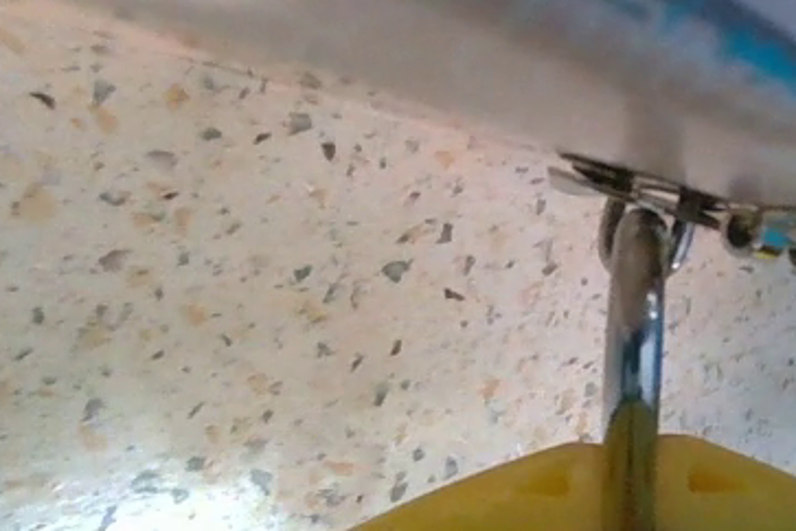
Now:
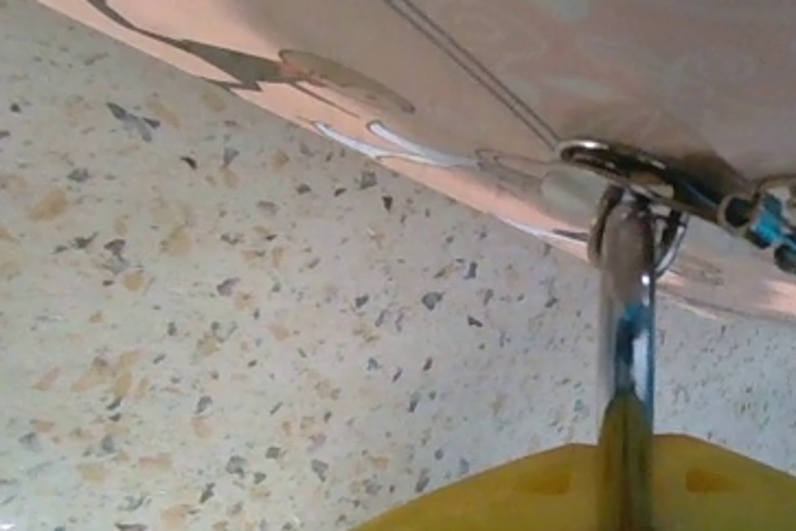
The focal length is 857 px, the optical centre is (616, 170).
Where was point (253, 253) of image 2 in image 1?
[148, 216]
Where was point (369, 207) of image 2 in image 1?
[304, 157]
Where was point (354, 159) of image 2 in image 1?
[279, 96]
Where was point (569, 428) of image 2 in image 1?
[579, 416]
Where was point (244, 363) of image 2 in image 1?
[147, 354]
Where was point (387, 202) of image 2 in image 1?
[327, 151]
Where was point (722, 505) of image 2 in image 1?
on the gripper
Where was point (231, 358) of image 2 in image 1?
[127, 350]
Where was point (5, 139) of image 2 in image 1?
out of view
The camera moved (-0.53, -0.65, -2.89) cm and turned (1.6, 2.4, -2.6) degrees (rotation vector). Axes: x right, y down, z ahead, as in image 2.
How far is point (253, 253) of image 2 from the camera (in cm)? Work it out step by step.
Same point in image 1: (148, 216)
Lens distortion: small
Corrected for the turn = (148, 216) rotated by (-1.6, -2.4, 2.6) degrees = (97, 219)
Disparity in x = 97 − 253 = -156 px
Pixels from centre = 97 − 616 = -519 px
Depth = (focal length × move right − pixels from centre × move ahead) ÷ disparity = (857 × (-0.53) − (-519) × (-2.89)) ÷ (-156) = (-454.21 − 1499.91) ÷ (-156) = -1954.12 ÷ (-156) = 12.5 cm
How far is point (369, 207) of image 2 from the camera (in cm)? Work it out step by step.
Same point in image 1: (304, 157)
Lens distortion: small
Corrected for the turn = (304, 157) rotated by (-1.6, -2.4, 2.6) degrees = (263, 166)
Disparity in x = 263 − 369 = -106 px
Pixels from centre = 263 − 616 = -353 px
Depth = (focal length × move right − pixels from centre × move ahead) ÷ disparity = (857 × (-0.53) − (-353) × (-2.89)) ÷ (-106) = (-454.21 − 1020.17) ÷ (-106) = -1474.38 ÷ (-106) = 13.9 cm
